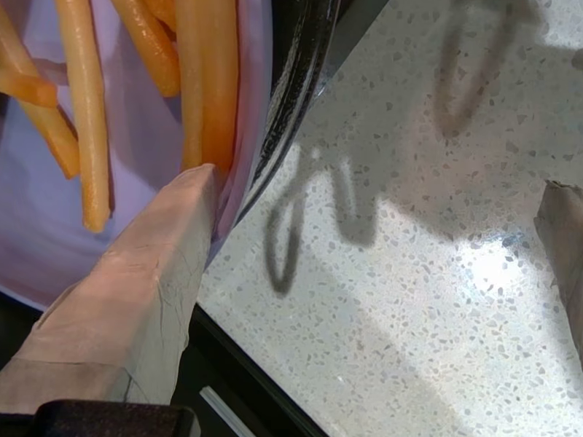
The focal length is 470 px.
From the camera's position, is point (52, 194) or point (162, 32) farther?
point (52, 194)

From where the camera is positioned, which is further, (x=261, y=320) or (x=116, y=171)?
(x=261, y=320)

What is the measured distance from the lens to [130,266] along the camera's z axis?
0.310 ft

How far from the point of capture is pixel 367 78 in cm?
17.5

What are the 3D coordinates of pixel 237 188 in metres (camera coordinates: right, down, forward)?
(-0.014, -0.008, 0.124)

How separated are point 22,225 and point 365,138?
0.461ft

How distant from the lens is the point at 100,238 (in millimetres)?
185

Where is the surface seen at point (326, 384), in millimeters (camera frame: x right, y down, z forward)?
(19, 89, 250)

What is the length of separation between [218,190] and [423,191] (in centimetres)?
8.8

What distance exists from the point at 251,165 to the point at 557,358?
0.15 meters

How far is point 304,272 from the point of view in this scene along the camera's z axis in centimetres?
22.6

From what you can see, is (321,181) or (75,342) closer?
(75,342)

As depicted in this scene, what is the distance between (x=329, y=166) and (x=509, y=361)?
11.3 centimetres

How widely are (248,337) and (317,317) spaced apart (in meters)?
0.05

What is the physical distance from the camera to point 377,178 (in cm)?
18.8

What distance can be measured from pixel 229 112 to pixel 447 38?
0.08 meters

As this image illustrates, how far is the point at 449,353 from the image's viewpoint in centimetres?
20.4

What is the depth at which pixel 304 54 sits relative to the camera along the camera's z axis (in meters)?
0.11

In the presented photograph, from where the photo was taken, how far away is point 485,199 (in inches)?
6.70

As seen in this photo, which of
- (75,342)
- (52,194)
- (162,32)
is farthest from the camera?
(52,194)

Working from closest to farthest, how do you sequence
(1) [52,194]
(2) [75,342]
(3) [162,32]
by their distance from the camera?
1. (2) [75,342]
2. (3) [162,32]
3. (1) [52,194]

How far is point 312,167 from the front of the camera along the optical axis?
201 mm

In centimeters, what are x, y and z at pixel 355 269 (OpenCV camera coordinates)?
(2.9, 2.3, 21.0)
